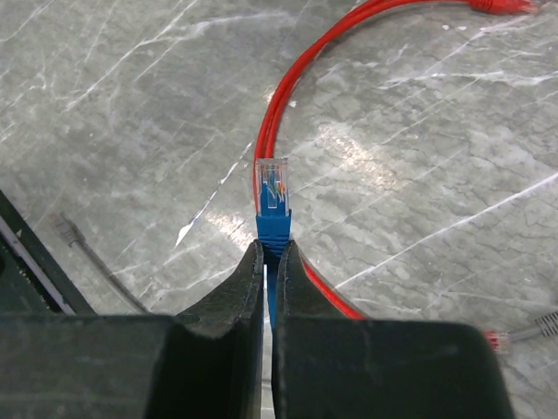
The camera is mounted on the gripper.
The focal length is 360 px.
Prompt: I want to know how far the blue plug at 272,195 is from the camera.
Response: About 5.4 inches from the camera.

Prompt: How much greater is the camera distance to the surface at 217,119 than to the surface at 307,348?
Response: Roughly 10.9 inches.

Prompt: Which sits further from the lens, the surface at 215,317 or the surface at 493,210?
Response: The farther one is the surface at 493,210.

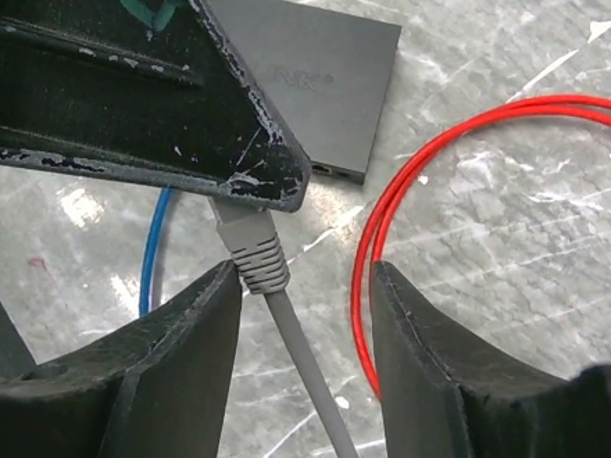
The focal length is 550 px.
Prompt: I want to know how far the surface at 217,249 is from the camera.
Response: About 13.4 inches from the camera.

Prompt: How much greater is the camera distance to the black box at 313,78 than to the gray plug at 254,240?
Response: Roughly 7.6 inches.

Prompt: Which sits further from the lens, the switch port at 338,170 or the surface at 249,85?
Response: The farther one is the switch port at 338,170.

